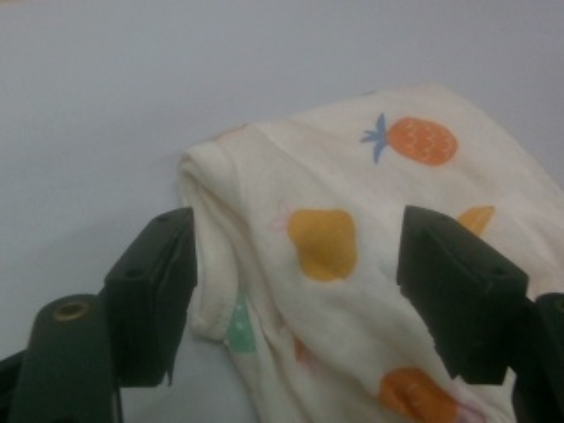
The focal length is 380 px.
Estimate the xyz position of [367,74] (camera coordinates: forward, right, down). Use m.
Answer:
(0.212, 0.046, -0.075)

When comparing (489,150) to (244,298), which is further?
(489,150)

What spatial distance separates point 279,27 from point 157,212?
13.8 centimetres

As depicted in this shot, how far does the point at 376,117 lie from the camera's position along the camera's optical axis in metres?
0.17

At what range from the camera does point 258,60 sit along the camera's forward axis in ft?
0.65

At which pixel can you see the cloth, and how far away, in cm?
(311, 256), 11.9 cm

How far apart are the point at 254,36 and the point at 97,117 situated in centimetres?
9.8

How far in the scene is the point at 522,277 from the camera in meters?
0.07

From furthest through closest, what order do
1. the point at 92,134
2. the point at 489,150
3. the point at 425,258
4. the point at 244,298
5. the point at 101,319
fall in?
the point at 489,150 > the point at 92,134 > the point at 244,298 > the point at 425,258 > the point at 101,319

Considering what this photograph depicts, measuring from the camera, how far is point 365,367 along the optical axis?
109 millimetres

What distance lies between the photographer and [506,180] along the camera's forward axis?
0.543 feet

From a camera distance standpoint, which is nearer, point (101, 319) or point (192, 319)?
point (101, 319)

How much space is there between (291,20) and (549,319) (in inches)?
8.22

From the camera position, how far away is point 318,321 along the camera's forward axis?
4.46 inches

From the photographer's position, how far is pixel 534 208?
0.16 m

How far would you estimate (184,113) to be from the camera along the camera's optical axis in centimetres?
16.7

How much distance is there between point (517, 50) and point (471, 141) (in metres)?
0.14

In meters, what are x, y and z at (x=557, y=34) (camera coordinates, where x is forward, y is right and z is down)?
(0.291, 0.202, -0.131)
